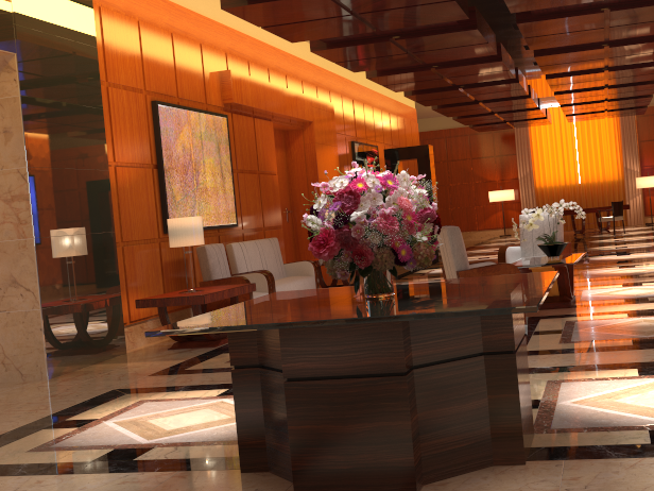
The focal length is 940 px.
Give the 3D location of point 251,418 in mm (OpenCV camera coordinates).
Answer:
(-347, 795, 4384)

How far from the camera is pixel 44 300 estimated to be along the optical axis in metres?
8.10

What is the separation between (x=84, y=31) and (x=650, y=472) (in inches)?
278

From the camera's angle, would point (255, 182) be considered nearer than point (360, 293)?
No

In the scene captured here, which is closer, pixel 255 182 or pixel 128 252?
pixel 128 252

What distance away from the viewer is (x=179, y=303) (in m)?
8.88

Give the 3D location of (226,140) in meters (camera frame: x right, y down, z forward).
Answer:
(-1.28, -1.34, 12.17)

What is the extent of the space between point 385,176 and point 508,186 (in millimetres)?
27240

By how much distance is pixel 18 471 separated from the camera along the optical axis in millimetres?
4921

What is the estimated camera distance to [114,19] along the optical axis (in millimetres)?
9733

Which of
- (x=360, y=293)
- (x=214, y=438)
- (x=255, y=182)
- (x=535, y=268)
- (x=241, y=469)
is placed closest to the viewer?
(x=241, y=469)

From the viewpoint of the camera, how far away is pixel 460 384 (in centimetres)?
399

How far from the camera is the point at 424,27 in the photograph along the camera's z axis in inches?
454

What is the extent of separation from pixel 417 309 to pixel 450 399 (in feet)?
1.64

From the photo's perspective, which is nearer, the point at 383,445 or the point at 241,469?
the point at 383,445

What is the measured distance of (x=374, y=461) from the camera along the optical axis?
381 centimetres

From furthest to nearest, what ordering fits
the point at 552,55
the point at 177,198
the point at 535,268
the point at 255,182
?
the point at 552,55 > the point at 255,182 > the point at 177,198 > the point at 535,268

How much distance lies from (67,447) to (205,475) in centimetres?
127

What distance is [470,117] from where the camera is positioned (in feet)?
75.5

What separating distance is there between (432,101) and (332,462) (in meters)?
15.6

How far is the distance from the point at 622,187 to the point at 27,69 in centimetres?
2473

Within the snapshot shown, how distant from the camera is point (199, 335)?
30.9 feet

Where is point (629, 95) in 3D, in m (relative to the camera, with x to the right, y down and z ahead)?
(6.82, -3.40, 20.82)
